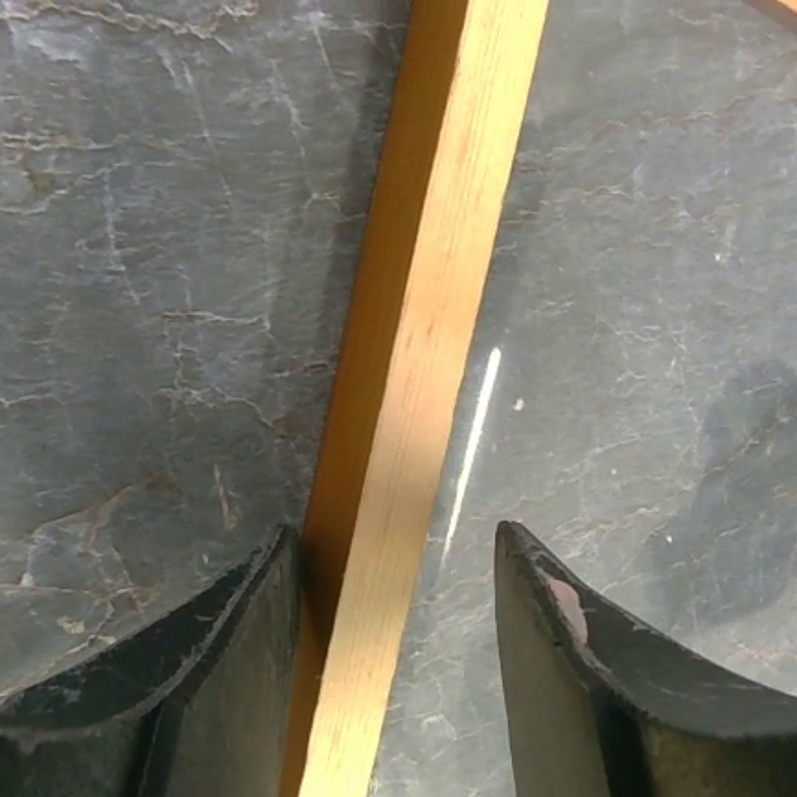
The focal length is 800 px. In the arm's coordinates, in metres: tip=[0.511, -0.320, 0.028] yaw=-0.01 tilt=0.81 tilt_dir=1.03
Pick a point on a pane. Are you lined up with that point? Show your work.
Pane: at (751, 606)
Spot straight below the gripper: (394, 544)
Offset right in the picture ≈ 0.122 m
Offset up in the picture ≈ -0.043 m
Picture right, in the arm's axes = (cos(yaw), sin(yaw)) = (cos(-0.01), sin(-0.01)) = (1.000, -0.010)
Picture up, in the arm's axes = (-sin(yaw), cos(yaw)) = (0.010, 1.000)
Move = offset right × picture right + offset up × picture up = 0.122 × (1.000, -0.010) + (-0.043) × (0.010, 1.000) = (0.122, -0.044) m
New position = tip + move = (0.511, -0.320) + (0.122, -0.044) = (0.633, -0.364) m
Length of the move = √(0.122² + (-0.044)²) = 0.130 m
Lined up (within 0.02 m)? 0.130 ≥ 0.02, so no
